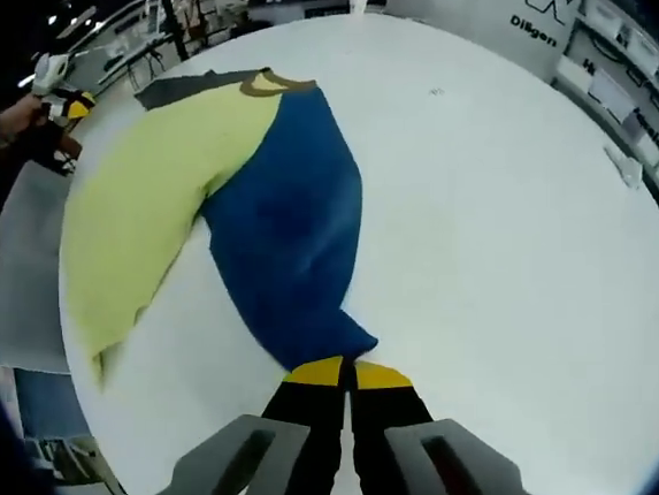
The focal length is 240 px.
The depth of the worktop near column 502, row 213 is eighteen centimetres.
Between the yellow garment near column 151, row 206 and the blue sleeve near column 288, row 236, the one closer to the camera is the blue sleeve.
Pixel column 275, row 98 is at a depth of twenty-six centimetres.
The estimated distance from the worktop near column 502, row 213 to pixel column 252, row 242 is twenty-one centimetres.
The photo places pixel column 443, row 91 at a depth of twenty-eight centimetres.
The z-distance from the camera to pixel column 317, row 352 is thirteen centimetres.
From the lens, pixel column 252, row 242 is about sixteen centimetres away.
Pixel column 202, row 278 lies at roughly seventeen centimetres from the camera.
